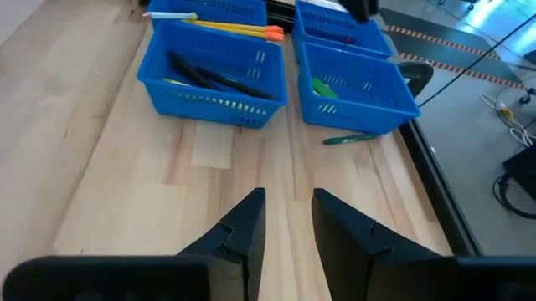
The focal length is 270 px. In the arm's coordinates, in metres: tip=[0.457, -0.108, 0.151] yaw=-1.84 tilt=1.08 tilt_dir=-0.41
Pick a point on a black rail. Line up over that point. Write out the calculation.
Black rail: at (435, 167)
Spot straight below the gripper: (230, 291)
Error right in the picture: about 0.253 m
Error up in the picture: about 0.157 m
Picture right, in the arm's axes = (cos(yaw), sin(yaw)) = (cos(-1.84), sin(-1.84)) = (-0.266, -0.964)
Picture up, in the arm's axes = (-sin(yaw), cos(yaw)) = (0.964, -0.266)
Move = error right * picture right + error up * picture up = 0.253 * (-0.266, -0.964) + 0.157 * (0.964, -0.266) = (0.084, -0.286) m
Goal = tip + move = (0.457, -0.108) + (0.084, -0.286) = (0.541, -0.394) m
Length of the move = sqrt(0.084^2 + (-0.286)^2) = 0.298 m
Lined up already (within 0.02 m)? 0.298 >= 0.02, so no
